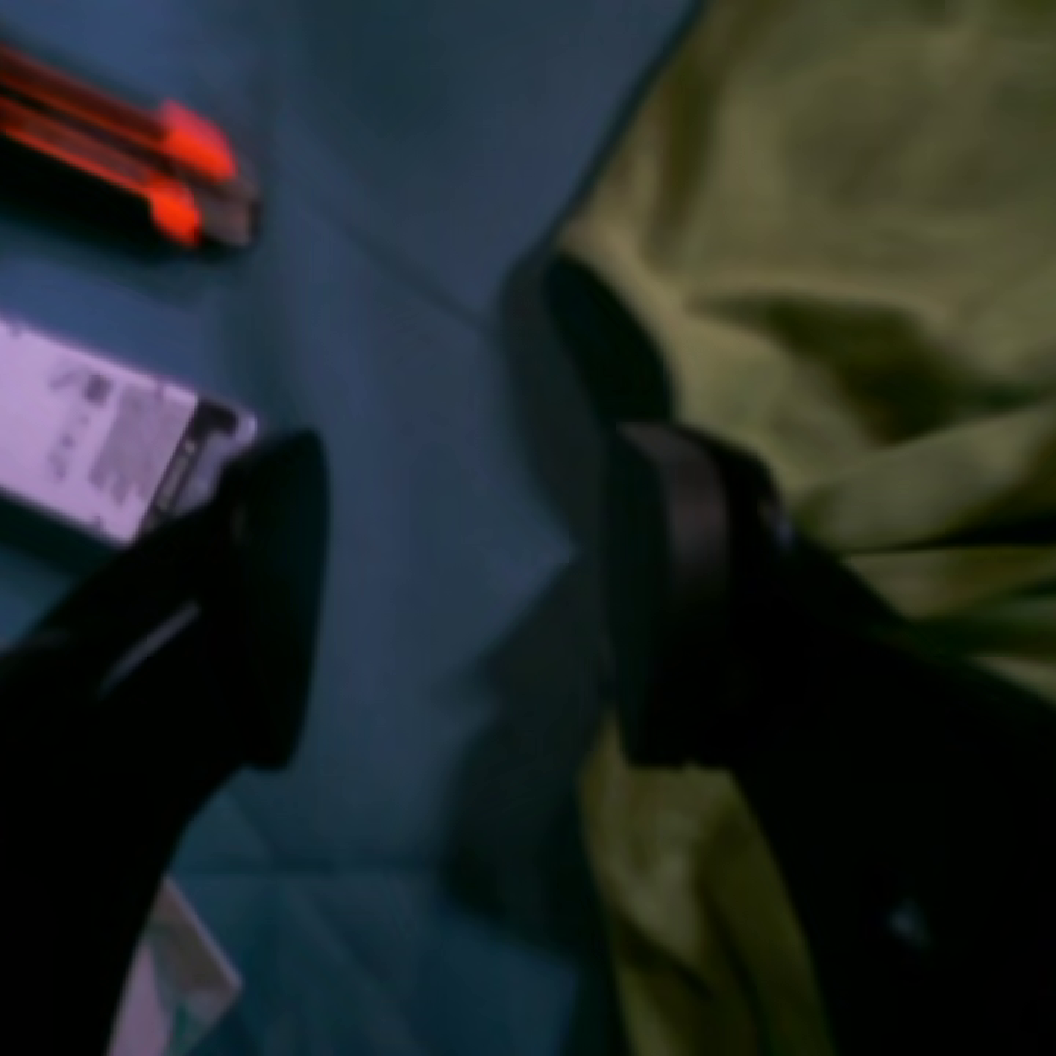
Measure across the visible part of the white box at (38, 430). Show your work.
Real size ≈ 4.8 cm
Endpoints: (12, 500), (73, 343)
Size in the image = √((73 − 12)² + (500 − 343)²) = 168 px
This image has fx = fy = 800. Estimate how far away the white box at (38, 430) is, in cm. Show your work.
Distance = focal length × real size / size in the image = 800 × 4.8 / 168 = 22.9 cm
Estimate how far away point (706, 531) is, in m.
0.081
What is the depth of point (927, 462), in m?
0.189
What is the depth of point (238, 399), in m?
0.233
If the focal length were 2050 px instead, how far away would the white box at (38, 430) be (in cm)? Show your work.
Distance = focal length × real size / size in the image = 2050 × 4.8 / 168 = 58.6 cm
